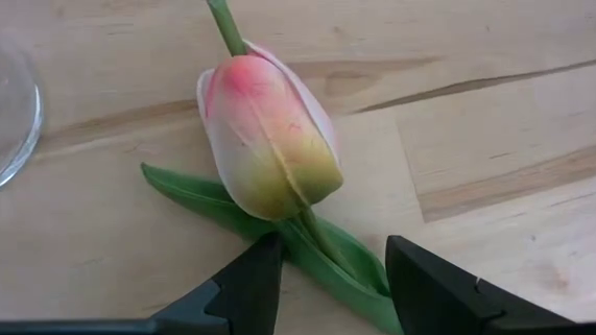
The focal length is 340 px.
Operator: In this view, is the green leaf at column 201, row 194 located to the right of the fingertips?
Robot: No
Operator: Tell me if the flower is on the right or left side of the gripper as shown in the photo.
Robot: Left
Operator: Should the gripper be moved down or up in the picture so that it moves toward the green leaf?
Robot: Up
